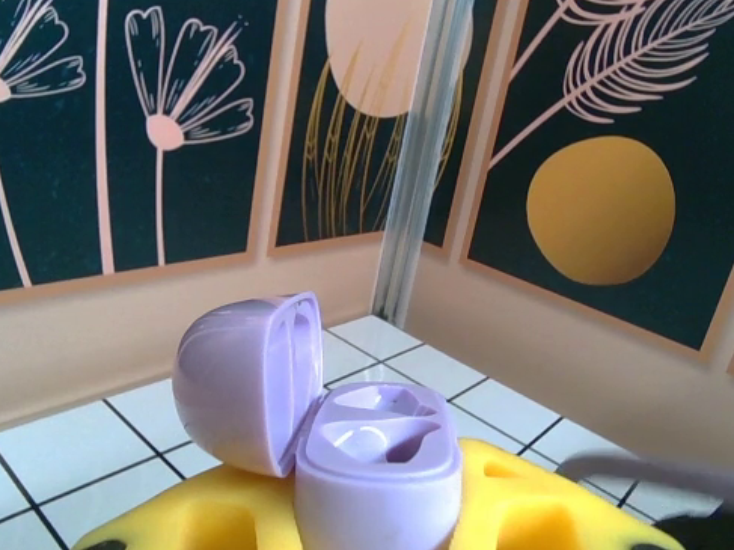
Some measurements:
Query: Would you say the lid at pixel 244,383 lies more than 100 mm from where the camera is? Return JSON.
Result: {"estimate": false}
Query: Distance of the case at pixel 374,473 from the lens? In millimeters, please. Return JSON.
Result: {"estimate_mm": 65}
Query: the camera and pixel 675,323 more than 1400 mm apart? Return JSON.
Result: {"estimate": false}
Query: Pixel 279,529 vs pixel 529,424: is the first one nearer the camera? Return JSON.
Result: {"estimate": true}
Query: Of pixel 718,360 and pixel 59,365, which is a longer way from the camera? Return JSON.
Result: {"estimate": "pixel 718,360"}
